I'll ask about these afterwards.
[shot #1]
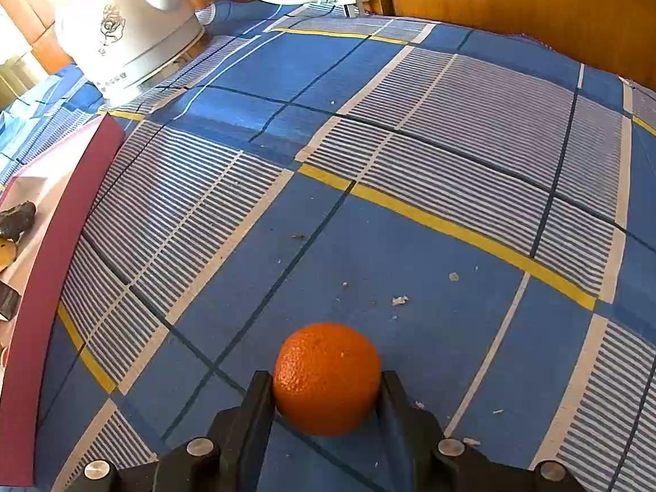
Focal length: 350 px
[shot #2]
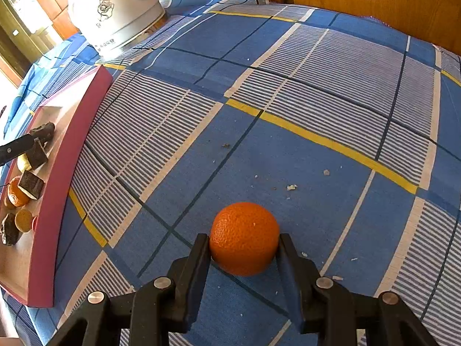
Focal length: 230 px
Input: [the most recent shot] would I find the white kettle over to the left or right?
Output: left
